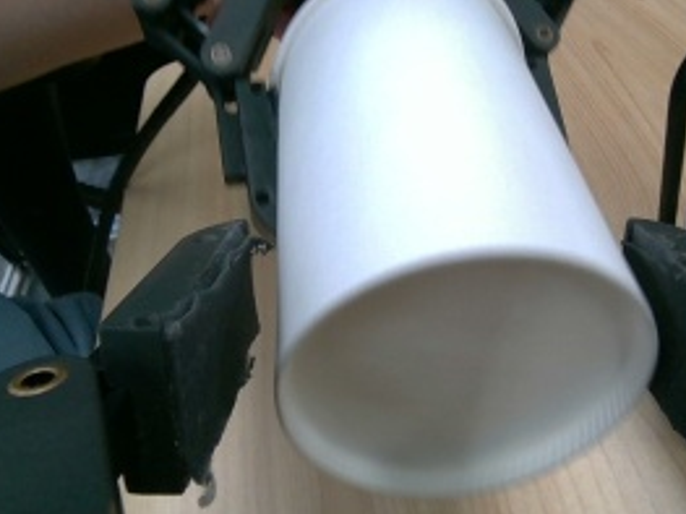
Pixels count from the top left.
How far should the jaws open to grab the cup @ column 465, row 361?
4.0 centimetres
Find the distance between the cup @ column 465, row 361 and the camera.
6.7 centimetres
